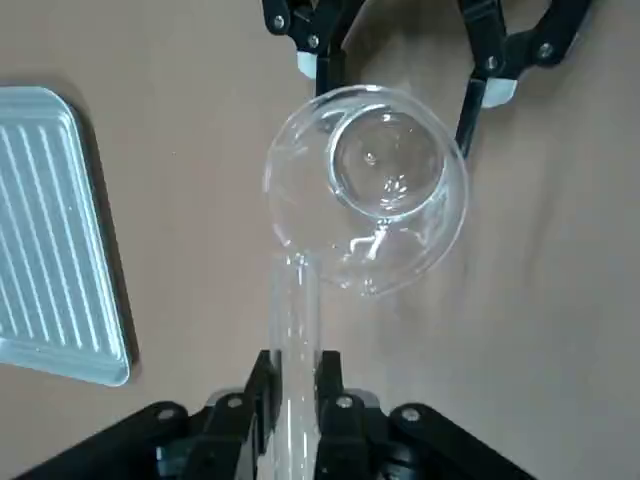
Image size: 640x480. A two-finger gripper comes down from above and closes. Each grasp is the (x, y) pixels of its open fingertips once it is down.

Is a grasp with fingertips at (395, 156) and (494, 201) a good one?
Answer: Yes

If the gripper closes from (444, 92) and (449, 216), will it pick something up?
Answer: No

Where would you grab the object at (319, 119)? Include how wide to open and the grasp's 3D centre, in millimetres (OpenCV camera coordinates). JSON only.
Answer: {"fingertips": [[384, 148], [462, 280]], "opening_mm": 71, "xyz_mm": [47, -13, 176]}

